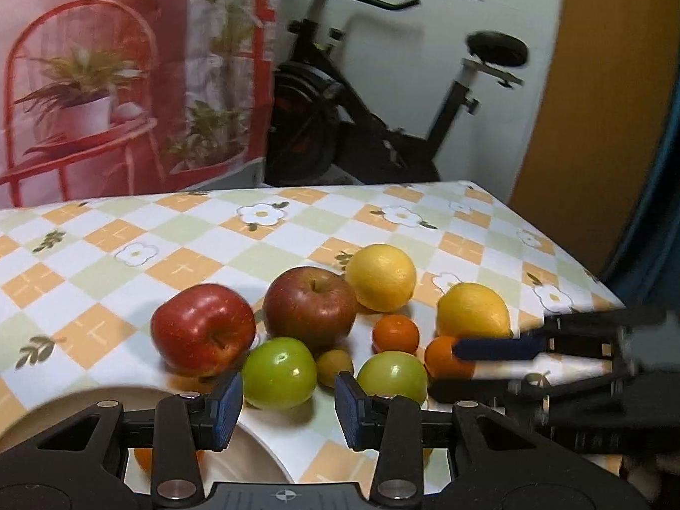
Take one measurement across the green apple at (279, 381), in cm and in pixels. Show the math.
Actual size ≈ 4.4 cm
Edges: (275, 338), (283, 409)
Size in pixels = √((283 - 275)² + (409 - 338)²) = 71 px
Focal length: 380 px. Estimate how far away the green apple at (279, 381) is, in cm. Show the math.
Depth = focal length · actual size / size in pixels = 380 · 4.4 / 71 = 23.5 cm
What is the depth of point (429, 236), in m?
0.434
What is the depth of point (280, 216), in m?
0.441
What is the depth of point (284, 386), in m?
0.216
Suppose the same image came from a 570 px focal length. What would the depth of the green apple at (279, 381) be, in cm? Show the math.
Depth = focal length · actual size / size in pixels = 570 · 4.4 / 71 = 35.3 cm
